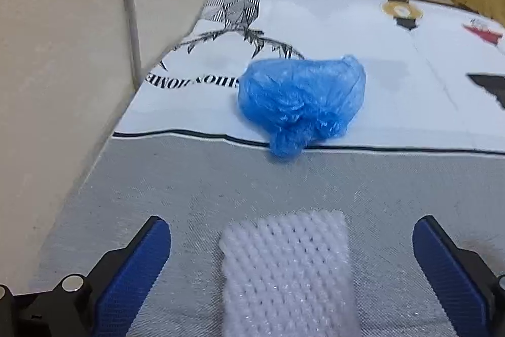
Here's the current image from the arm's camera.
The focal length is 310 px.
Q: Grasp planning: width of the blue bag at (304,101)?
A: around 0.092 m
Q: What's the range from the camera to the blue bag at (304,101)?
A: around 0.218 m
